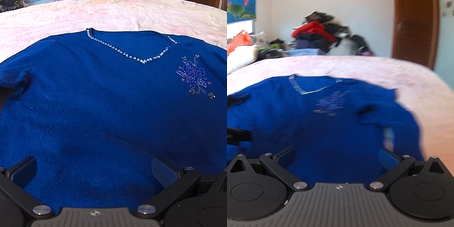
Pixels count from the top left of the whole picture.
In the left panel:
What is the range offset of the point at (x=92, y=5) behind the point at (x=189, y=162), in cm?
38.0 centimeters
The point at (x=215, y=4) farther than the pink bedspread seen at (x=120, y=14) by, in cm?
145.0 centimeters
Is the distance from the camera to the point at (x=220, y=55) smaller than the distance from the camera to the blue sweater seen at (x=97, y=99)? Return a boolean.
False
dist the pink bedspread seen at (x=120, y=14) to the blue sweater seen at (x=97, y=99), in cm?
38.3 centimeters
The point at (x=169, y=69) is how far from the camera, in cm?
27.9 centimeters
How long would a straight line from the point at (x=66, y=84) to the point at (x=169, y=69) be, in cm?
16.7 centimeters
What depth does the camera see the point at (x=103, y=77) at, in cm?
25.7 centimeters
